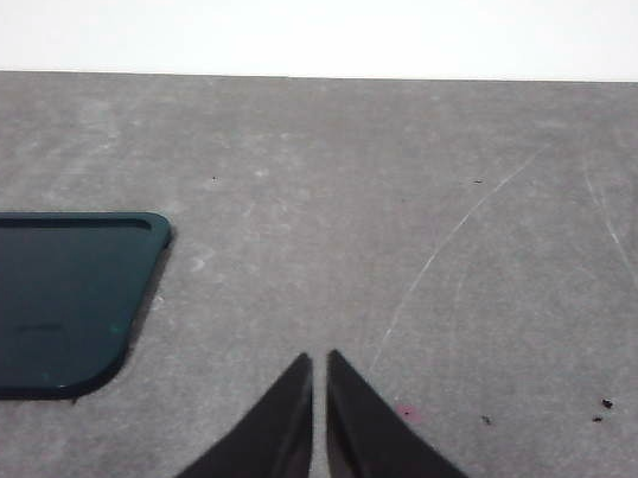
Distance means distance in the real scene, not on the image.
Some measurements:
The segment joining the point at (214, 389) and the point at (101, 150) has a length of 31.3 cm.
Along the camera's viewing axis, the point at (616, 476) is 22.8 cm out.
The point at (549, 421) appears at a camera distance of 25.2 cm.
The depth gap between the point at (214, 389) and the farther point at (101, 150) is 22.8 cm.
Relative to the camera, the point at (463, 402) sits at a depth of 25.9 cm.
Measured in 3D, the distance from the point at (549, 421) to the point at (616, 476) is 3.4 cm.
